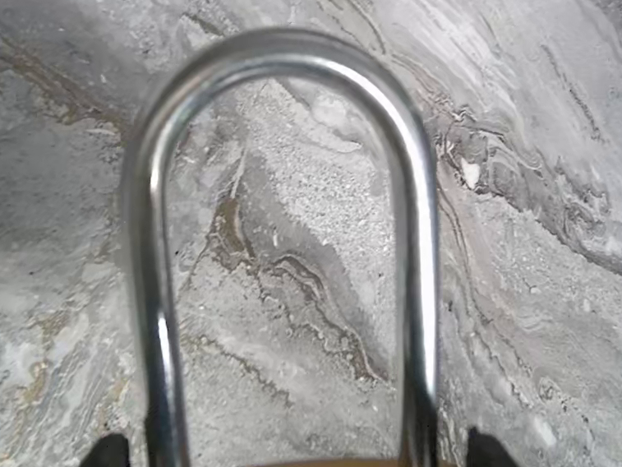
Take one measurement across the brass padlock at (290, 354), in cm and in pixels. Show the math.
Physical span ≈ 4.2 cm
Edges: (142, 354), (435, 354)
Span in pixels = 435 − 142 = 293 px
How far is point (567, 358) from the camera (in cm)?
42.4
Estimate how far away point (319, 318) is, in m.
0.271
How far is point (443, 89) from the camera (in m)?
0.368
